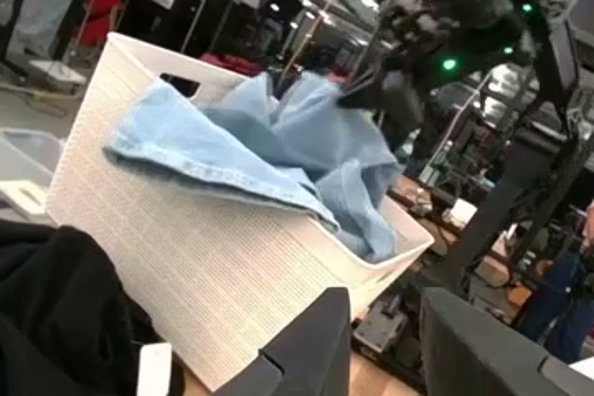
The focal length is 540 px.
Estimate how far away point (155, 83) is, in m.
0.52
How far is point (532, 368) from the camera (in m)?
0.07
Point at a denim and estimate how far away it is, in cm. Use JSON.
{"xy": [292, 154], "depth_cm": 55.8}
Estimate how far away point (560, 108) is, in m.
0.67
